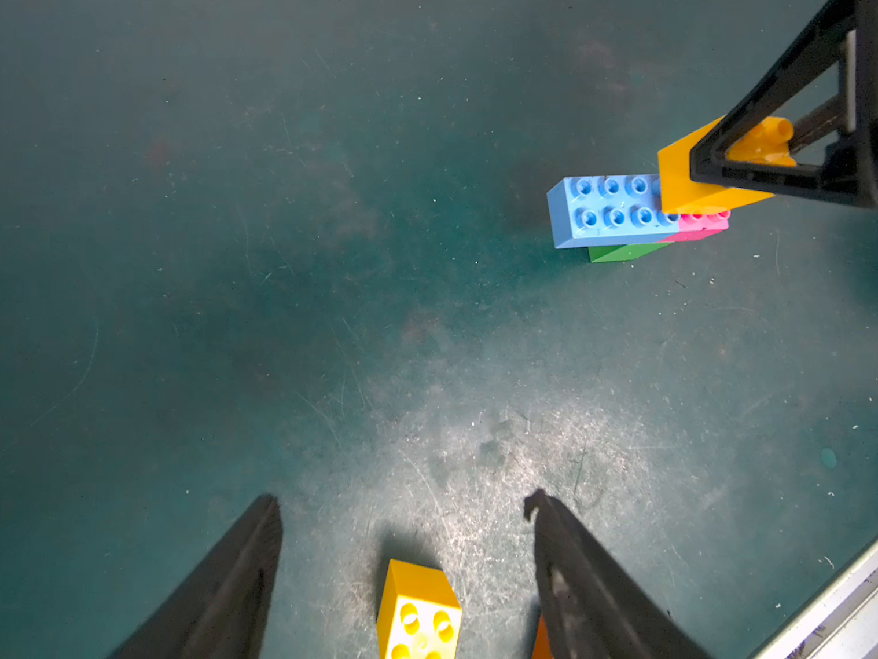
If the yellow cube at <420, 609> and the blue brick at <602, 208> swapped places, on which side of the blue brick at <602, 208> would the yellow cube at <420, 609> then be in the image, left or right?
right
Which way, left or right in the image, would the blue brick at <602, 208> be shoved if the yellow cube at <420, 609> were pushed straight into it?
right
